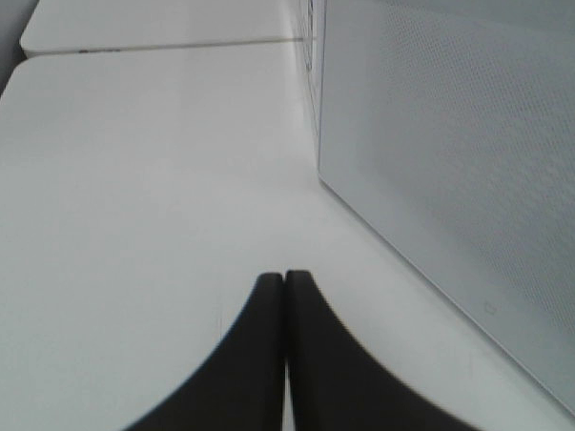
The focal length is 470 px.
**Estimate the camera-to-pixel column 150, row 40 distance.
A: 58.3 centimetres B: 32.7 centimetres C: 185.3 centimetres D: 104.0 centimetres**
A

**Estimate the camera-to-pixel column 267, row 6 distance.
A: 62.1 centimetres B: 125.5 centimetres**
A

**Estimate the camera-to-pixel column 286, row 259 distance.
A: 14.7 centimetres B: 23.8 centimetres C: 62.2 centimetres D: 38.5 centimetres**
D

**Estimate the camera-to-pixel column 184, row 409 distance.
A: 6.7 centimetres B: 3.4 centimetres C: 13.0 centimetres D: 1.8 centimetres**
A

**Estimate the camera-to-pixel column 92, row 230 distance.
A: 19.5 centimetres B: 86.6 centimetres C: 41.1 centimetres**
C

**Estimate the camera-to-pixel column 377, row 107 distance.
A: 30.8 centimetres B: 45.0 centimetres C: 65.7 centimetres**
A

